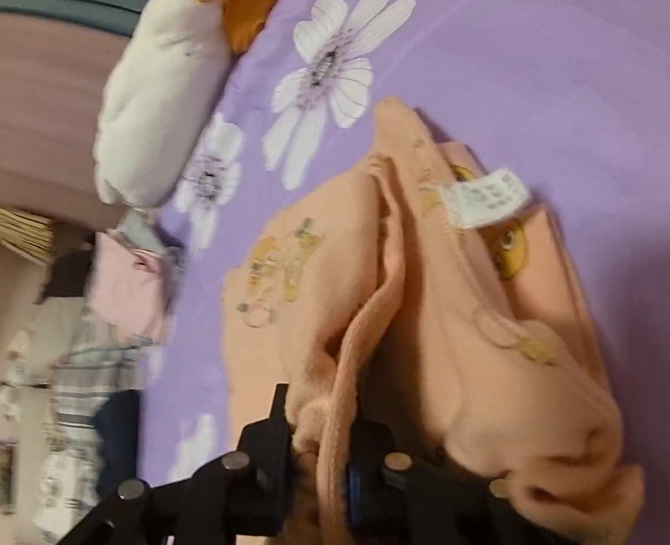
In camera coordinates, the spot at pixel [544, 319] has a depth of 8.9 centimetres.
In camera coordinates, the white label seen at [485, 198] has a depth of 10.8 centimetres.
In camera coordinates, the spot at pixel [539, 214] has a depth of 9.8 centimetres.
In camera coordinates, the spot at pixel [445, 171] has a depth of 12.0 centimetres.
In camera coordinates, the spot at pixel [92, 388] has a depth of 83.5 centimetres.
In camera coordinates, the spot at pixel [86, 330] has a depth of 102.6 centimetres.
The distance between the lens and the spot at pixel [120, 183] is 54.6 centimetres.
